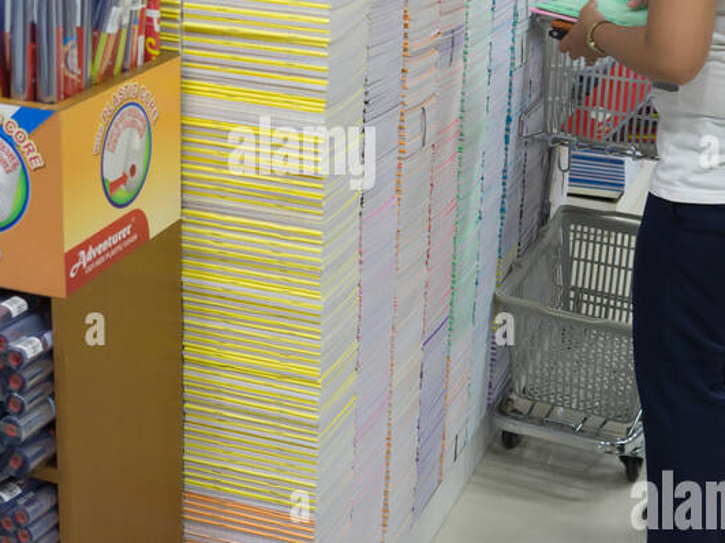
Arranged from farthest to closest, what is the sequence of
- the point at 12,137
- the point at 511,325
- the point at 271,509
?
the point at 511,325
the point at 271,509
the point at 12,137

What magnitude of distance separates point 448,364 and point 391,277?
570 mm

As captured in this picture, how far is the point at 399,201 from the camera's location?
2639 mm

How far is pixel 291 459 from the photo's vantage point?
2412 mm

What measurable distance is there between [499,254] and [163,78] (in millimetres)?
1530

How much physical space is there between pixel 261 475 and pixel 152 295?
427 mm

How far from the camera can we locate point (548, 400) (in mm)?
3547

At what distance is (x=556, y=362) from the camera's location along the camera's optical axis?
11.6ft

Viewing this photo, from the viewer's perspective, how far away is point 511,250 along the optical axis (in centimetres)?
362

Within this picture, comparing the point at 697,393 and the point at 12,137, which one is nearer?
the point at 12,137

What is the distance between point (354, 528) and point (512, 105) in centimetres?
127

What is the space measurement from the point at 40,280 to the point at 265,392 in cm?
59

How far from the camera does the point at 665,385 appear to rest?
275 centimetres

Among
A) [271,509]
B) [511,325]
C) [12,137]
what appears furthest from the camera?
[511,325]

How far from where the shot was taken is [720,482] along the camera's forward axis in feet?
9.20

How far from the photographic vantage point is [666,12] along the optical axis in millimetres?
2281

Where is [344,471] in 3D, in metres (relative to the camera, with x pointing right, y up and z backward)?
(-0.03, -0.37, -2.54)

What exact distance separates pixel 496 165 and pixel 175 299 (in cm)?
127

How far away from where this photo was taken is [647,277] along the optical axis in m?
2.69

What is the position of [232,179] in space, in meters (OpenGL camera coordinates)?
(-0.22, 0.16, -2.27)

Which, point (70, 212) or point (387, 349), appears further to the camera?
point (387, 349)

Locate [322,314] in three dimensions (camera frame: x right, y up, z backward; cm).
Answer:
(-7, -7, -231)
